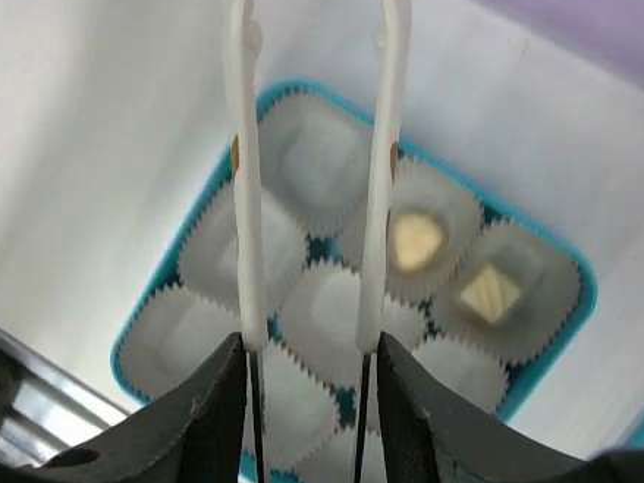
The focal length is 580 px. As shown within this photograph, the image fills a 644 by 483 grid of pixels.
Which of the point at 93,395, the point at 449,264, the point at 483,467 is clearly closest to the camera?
the point at 483,467

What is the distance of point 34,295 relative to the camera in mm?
363

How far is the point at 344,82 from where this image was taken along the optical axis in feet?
1.046

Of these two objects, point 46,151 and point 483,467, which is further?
point 46,151

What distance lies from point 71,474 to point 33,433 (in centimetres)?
36.4

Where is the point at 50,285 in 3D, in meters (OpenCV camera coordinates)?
(-0.172, 0.028, 0.360)

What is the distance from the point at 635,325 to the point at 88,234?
1.049 ft

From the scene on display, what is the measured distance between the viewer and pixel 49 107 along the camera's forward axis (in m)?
0.349

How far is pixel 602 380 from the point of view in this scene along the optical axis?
0.311 meters

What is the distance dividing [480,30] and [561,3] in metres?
0.041

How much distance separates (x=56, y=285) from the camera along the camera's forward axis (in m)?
0.359

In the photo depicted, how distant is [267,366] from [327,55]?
173mm

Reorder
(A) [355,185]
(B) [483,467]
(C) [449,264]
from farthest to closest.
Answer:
(A) [355,185], (C) [449,264], (B) [483,467]

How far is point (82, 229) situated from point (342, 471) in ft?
0.696

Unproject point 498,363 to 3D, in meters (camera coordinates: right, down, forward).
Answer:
(0.090, 0.062, 0.291)

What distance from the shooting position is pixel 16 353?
36.8 cm

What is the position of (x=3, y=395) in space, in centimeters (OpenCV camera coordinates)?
(-20.5, 9.9, 36.2)

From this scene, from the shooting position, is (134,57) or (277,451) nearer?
(277,451)

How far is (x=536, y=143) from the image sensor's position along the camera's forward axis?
306 millimetres

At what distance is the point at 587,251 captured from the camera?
0.306m

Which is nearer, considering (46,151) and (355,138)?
(355,138)

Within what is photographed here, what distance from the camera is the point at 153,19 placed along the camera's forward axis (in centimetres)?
33.3

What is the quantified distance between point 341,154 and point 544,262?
123 mm
